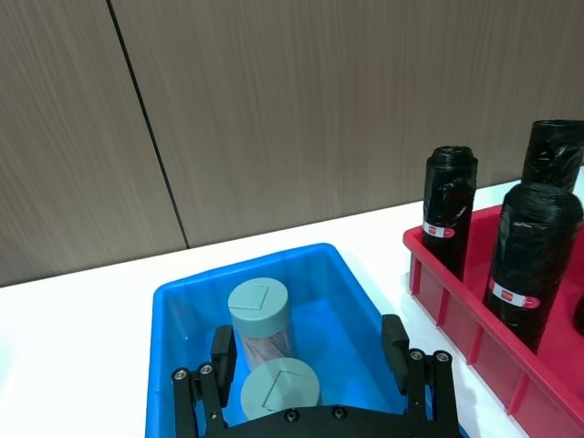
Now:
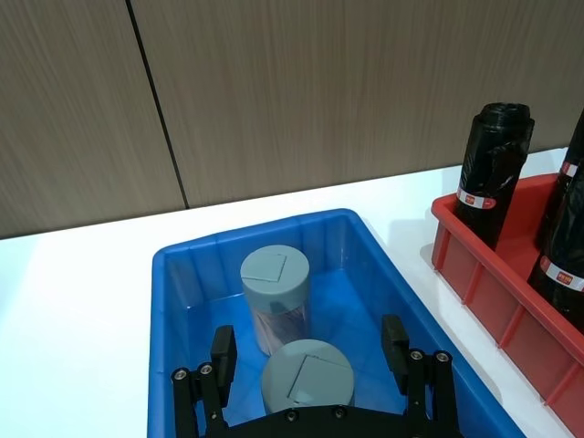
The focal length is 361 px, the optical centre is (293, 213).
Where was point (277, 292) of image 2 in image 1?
[260, 318]
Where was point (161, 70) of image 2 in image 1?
[162, 128]
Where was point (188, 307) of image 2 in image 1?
[186, 337]
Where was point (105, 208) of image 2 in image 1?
[112, 250]
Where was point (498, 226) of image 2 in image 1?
[461, 253]
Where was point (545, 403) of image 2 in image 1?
[508, 413]
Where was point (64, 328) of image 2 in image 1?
[74, 361]
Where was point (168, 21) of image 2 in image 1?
[166, 87]
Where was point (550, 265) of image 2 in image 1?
[495, 285]
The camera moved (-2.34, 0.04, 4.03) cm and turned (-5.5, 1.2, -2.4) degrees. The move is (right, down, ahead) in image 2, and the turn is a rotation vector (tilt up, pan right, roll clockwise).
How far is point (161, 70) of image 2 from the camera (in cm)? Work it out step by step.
In image 1: (162, 128)
Lens distortion: small
Without the rotation = (162, 128) rotated by (5.5, -1.2, 2.4) degrees = (154, 84)
Shift in y = 84 - 70 = 14 px
Pixels from centre = 84 - 213 = -129 px
Depth = (focal length * move down - pixels from centre * move ahead) / shift = (361 * 0.04 - (-129) * 4.03) / 14 = (14.44 - (-519.87)) / 14 = 534.31 / 14 = 38.2 cm
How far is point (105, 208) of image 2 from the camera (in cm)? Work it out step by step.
In image 1: (112, 250)
Lens distortion: small
Without the rotation = (112, 250) rotated by (5.5, -1.2, 2.4) degrees = (103, 208)
Shift in x = 103 - 105 = -2 px, too small to triangulate
Depth by eye ~ 44.4 cm
